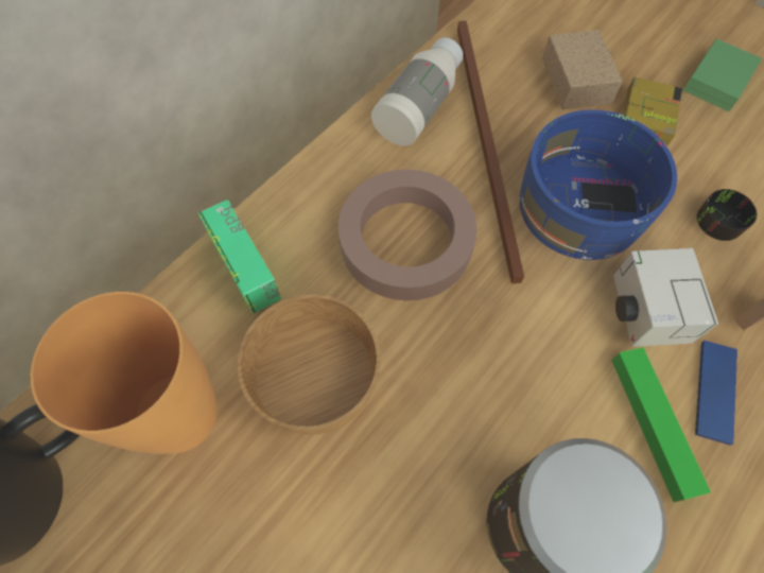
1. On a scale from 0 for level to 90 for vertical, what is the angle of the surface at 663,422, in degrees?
0
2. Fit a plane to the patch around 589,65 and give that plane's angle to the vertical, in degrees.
90
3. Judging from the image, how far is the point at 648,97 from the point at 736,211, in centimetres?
13
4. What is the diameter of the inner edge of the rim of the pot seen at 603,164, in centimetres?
10
